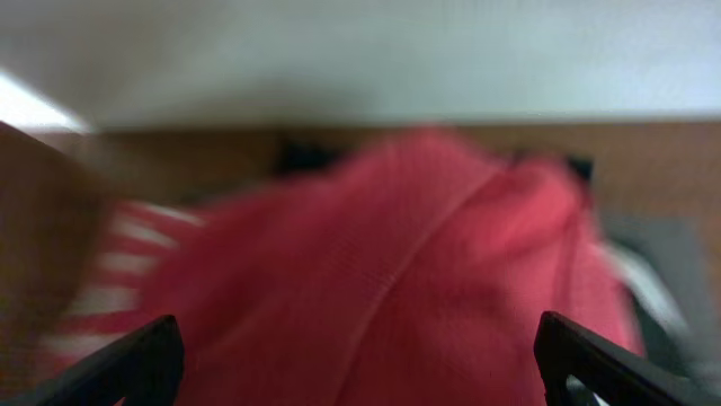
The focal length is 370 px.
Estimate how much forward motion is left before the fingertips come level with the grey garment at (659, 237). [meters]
0.15 meters ahead.
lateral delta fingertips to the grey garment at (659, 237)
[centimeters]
Roughly 21 centimeters right.
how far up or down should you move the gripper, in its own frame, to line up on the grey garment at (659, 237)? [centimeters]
The gripper should go 6 centimeters down.
